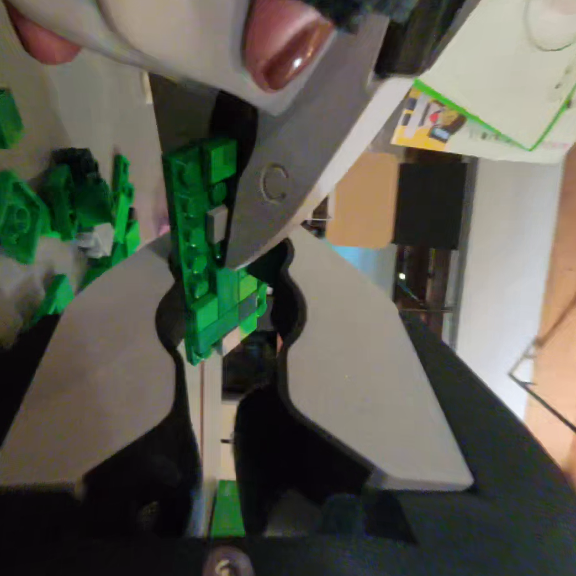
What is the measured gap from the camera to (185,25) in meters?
0.055

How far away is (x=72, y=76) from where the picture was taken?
0.124 m

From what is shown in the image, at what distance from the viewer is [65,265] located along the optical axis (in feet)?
0.414

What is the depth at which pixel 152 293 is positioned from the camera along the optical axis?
0.315 feet

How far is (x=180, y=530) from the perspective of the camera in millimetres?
82

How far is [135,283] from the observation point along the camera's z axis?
9.9 centimetres

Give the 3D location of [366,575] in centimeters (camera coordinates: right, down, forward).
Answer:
(0.8, 3.2, 5.3)

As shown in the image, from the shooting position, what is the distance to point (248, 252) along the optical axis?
0.105 metres

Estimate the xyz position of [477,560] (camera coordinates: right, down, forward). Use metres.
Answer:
(0.022, 0.033, 0.060)

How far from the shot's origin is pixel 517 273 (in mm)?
4018

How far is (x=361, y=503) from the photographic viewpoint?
6.5cm
